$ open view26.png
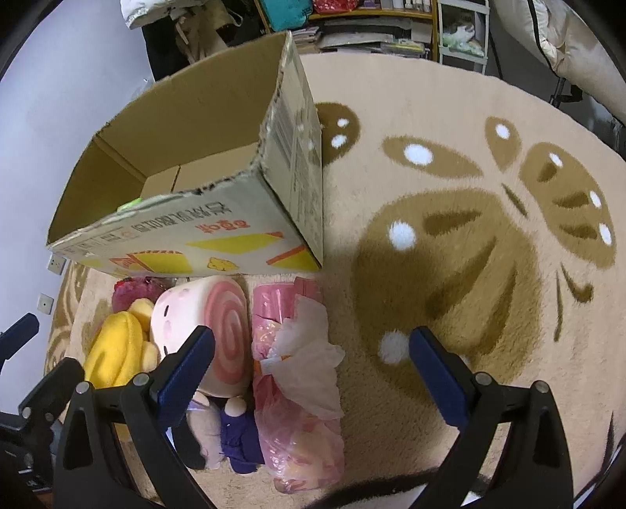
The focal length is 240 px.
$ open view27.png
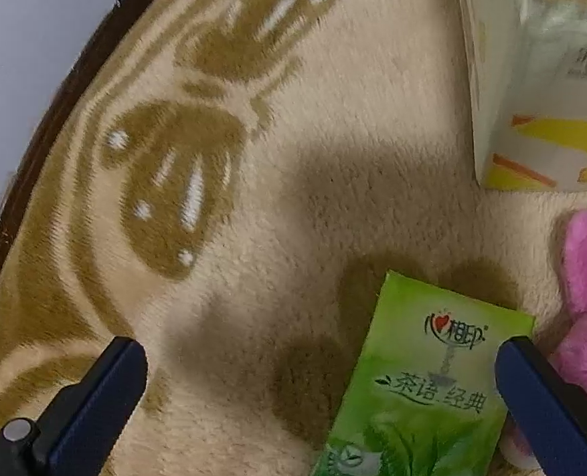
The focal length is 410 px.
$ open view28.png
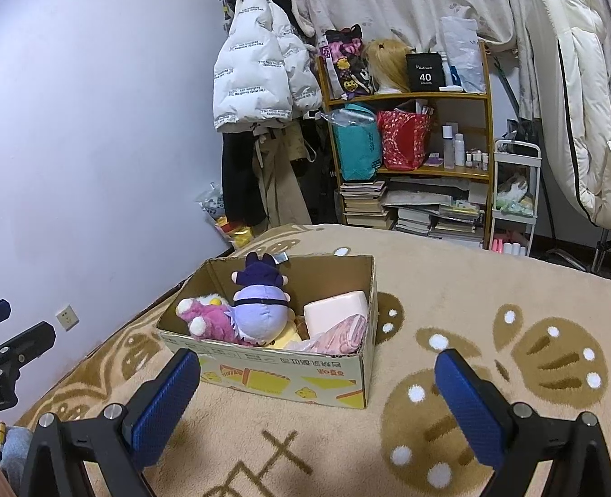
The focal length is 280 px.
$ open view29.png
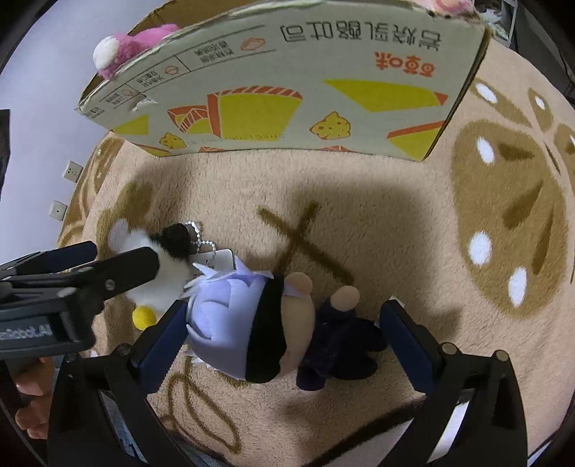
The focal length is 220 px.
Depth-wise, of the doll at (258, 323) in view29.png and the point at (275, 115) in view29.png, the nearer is the doll at (258, 323) in view29.png.
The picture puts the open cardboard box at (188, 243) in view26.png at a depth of 5 in.
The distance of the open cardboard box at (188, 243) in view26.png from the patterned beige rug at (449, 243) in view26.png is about 7 in.
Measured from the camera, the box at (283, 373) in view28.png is 10 in away.
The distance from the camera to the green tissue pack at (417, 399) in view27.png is 4 in.
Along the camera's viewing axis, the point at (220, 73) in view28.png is 35 in out.
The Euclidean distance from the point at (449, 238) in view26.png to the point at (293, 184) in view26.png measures 5 in.
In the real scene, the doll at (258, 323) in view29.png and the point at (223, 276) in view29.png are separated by 1 in, point to point.
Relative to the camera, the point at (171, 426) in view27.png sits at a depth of 7 in.
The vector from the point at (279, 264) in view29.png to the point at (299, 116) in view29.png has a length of 4 in.
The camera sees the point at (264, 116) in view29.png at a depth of 4 in.
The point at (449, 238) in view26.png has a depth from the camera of 6 in.
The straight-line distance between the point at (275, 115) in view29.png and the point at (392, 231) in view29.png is 4 in.
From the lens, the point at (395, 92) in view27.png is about 7 in away.
